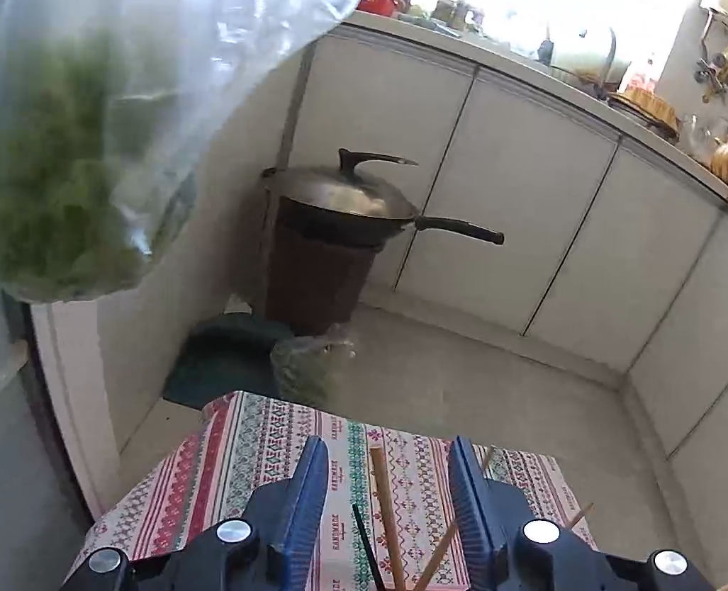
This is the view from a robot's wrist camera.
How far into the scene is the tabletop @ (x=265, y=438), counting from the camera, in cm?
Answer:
Approximately 47.0 cm.
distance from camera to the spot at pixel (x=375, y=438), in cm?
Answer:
50.8 cm.
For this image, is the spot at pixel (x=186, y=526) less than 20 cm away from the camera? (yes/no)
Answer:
No
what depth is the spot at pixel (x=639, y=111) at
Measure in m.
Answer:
Roughly 1.043 m from the viewpoint.
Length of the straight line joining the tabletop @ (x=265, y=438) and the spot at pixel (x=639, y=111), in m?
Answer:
I'd say 1.316 m.
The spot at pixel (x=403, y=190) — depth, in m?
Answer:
Somewhere near 1.102 m.
